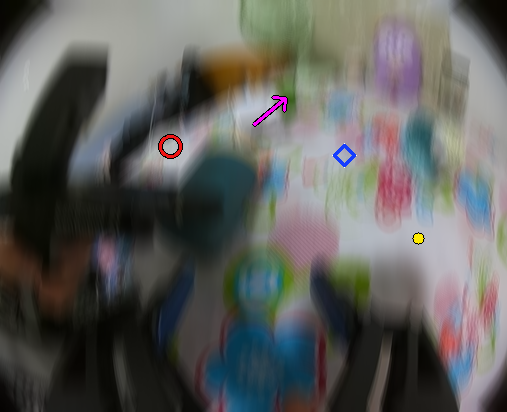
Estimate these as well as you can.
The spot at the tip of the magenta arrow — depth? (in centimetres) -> 30.2 cm.
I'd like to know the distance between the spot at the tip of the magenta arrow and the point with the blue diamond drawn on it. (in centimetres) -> 17.4 cm.
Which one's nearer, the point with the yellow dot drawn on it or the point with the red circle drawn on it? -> The point with the yellow dot drawn on it.
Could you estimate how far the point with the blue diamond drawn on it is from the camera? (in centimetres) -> 21.2 cm.
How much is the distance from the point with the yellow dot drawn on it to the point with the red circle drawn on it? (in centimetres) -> 43.8 cm.
